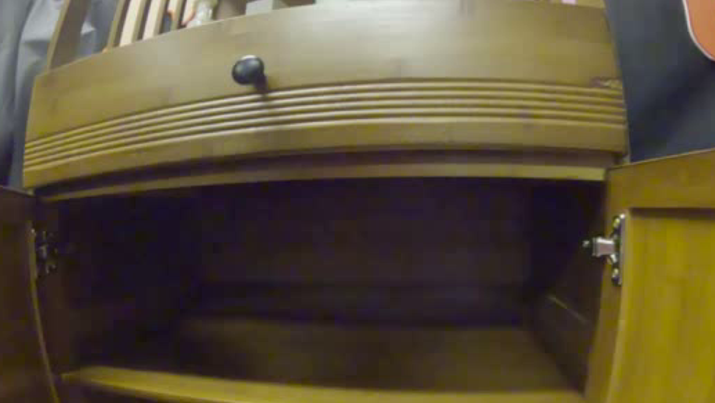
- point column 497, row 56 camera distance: 0.246 metres
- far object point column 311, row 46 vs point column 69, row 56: Point column 69, row 56
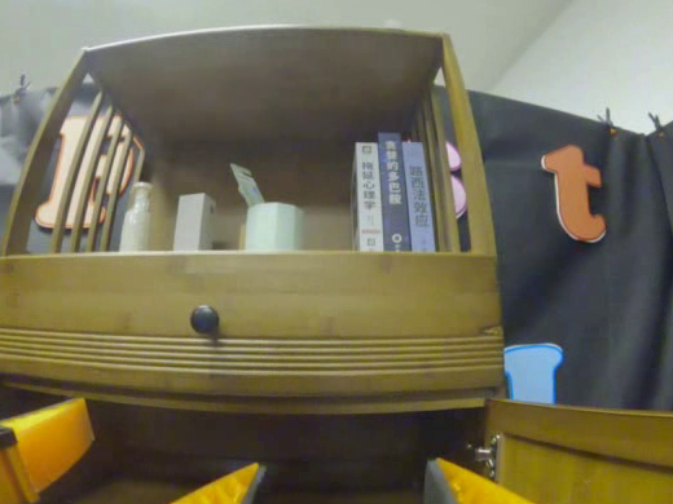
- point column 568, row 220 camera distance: 0.765 metres
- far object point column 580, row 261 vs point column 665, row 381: Point column 580, row 261
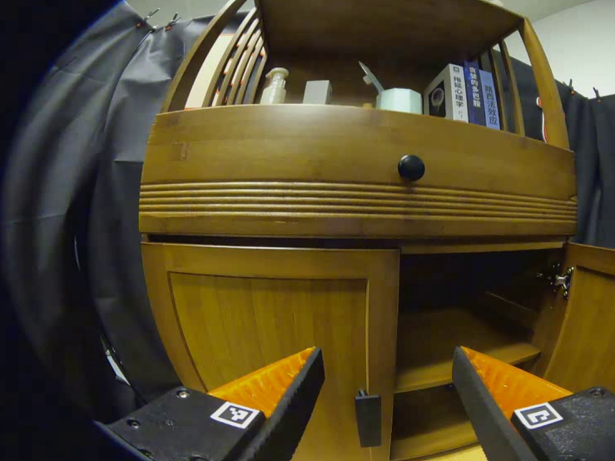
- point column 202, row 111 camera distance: 0.230 metres
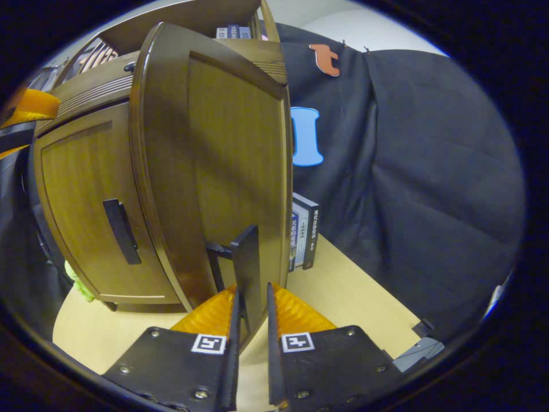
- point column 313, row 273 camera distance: 0.360 metres
